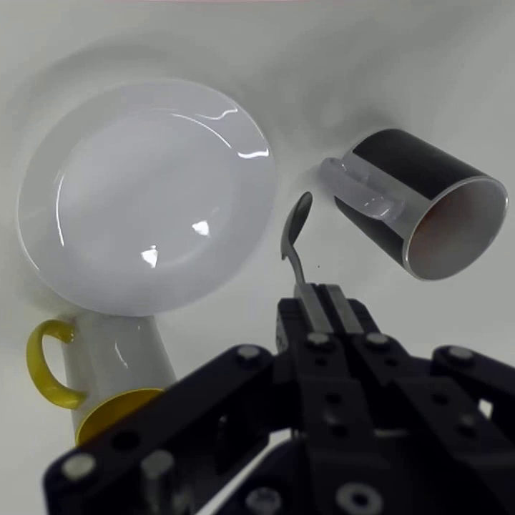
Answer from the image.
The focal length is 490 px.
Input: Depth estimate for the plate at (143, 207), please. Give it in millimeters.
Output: 364 millimeters
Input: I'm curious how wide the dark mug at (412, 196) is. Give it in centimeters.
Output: 8.2 centimeters
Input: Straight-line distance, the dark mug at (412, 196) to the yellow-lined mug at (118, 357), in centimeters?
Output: 23.9 centimeters
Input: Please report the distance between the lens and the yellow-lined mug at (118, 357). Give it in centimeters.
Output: 36.1 centimeters
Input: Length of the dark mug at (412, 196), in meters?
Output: 0.130 meters
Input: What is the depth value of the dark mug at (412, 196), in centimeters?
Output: 34.0 centimeters
